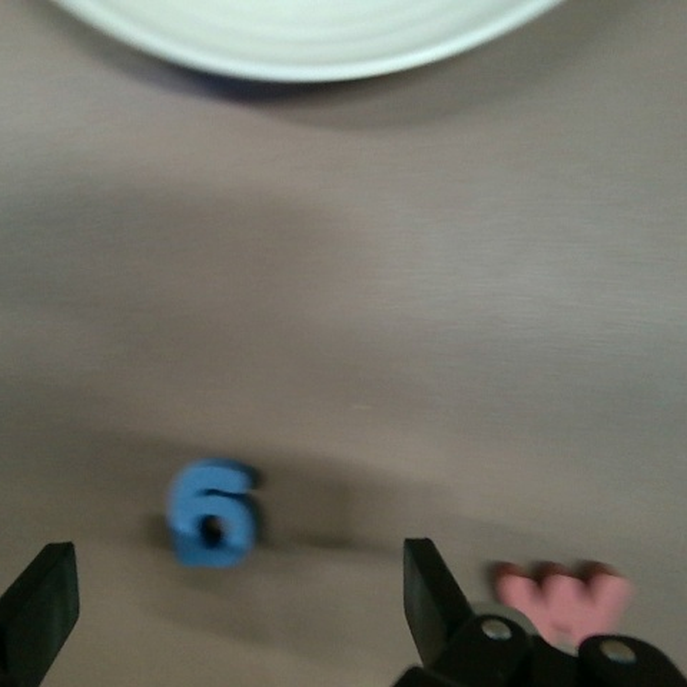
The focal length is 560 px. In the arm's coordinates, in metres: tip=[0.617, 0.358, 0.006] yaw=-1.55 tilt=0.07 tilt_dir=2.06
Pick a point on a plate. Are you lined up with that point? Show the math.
Plate: at (248, 39)
Spot straight below the gripper: (242, 544)
Offset right in the image ≈ 0.006 m
Offset up in the image ≈ 0.137 m
Image right, in the arm's axes = (cos(yaw), sin(yaw)) = (cos(-1.55), sin(-1.55)) = (0.021, -1.000)
Image up, in the arm's axes = (-sin(yaw), cos(yaw)) = (1.000, 0.021)
Move = offset right × image right + offset up × image up = 0.006 × (0.021, -1.000) + 0.137 × (1.000, 0.021) = (0.137, -0.003) m
Target = tip + move = (0.617, 0.358) + (0.137, -0.003) = (0.754, 0.355) m
Length of the move = √(0.137² + (-0.003)²) = 0.137 m
Lined up (within 0.02 m)? 0.137 ≥ 0.02, so no
